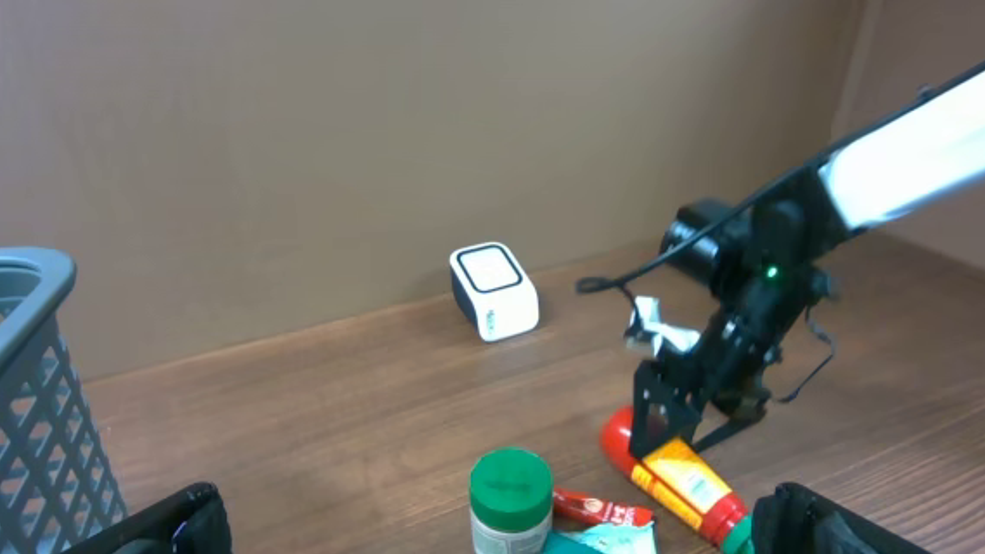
To line the gripper up with the bottle at (674, 475), it needs to move one hundred forty-eight millimetres right.
The bottle at (674, 475) lies ahead of the gripper tips, along the gripper axis, by two hundred ninety-six millimetres.
